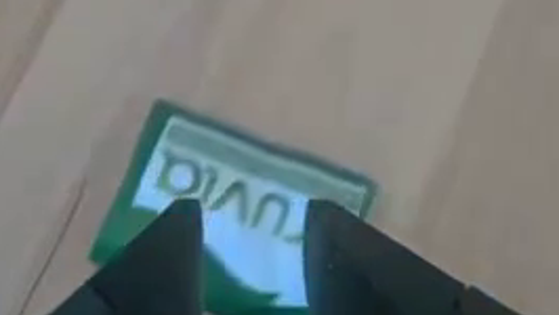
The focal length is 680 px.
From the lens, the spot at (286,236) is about 0.150m away.
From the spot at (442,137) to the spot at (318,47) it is 0.034m.
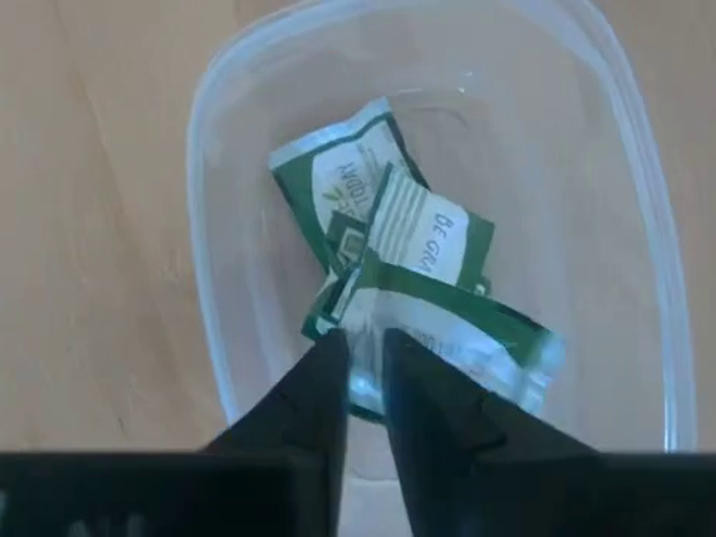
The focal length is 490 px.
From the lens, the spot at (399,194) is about 0.125m away.
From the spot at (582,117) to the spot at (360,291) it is 0.087m.
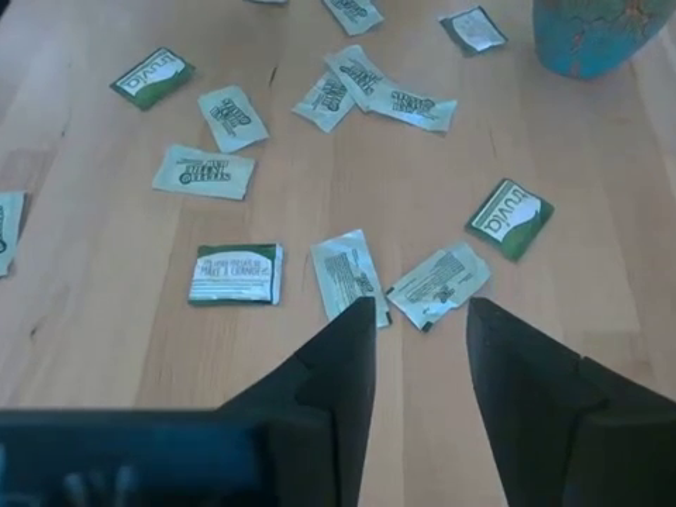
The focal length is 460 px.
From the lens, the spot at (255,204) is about 0.303m away.
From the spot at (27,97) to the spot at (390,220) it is 0.285m.
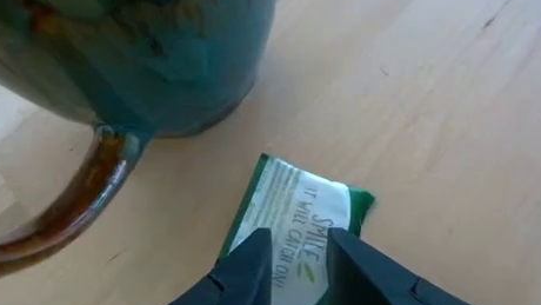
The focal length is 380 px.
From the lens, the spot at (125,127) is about 0.106m away.
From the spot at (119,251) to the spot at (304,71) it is 0.094m.
